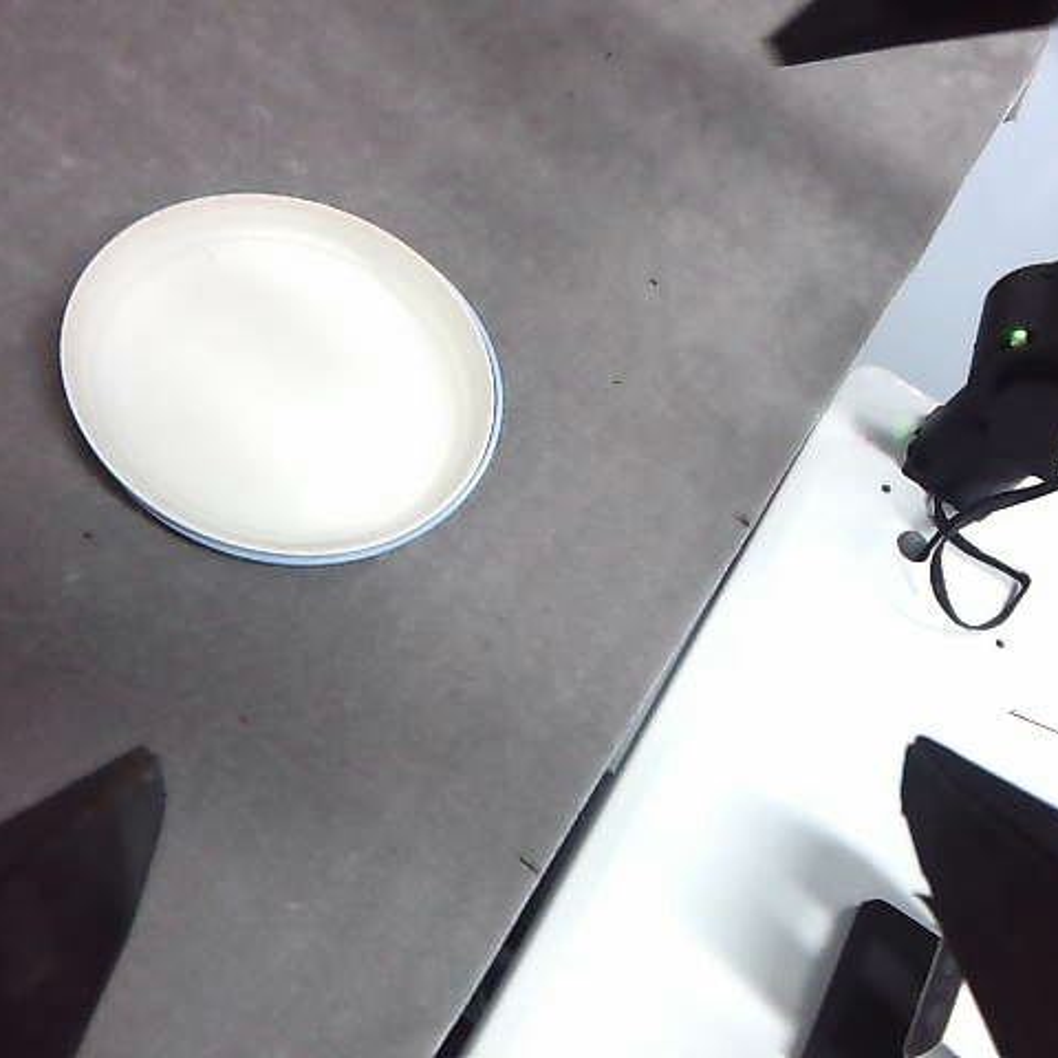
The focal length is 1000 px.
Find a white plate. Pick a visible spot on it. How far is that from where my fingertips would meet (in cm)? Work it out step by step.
Where the fingertips would meet: pixel (544, 770), depth ≈ 12.3 cm
White plate: pixel (283, 380), depth ≈ 51.3 cm
Ahead = object depth - fingertip depth = 51.3 - 12.3 = 39.0 cm
Right of the fingertips ≈ -13.1 cm
Down from the fingertips ≈ -10.7 cm
Total distance = √(ahead² + right² + down²) = √(39.0² + (-13.1)² + (-10.7)²) = 42.5 cm
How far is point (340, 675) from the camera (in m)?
0.460
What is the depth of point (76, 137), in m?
0.555
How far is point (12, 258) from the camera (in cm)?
51.2
